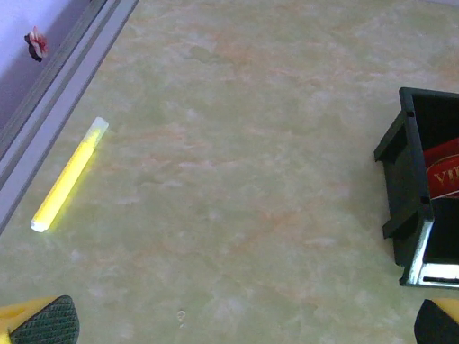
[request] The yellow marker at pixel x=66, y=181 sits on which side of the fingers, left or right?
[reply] left
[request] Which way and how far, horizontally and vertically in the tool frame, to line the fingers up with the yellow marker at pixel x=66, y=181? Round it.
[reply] left by 18 centimetres and down by 9 centimetres
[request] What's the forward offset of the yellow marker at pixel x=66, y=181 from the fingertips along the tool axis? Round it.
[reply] approx. 23 centimetres
